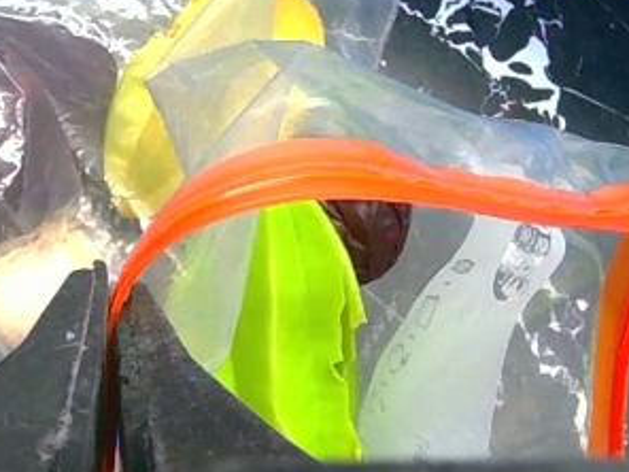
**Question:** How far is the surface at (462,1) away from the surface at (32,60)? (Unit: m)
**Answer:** 0.175

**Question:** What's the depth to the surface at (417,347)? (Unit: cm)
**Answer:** 35.6

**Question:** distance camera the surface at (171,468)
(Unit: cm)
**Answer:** 7.4

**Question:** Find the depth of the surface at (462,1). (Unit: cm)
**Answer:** 37.6

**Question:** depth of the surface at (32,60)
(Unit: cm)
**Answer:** 29.0

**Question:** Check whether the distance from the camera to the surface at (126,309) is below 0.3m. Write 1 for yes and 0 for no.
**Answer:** 1

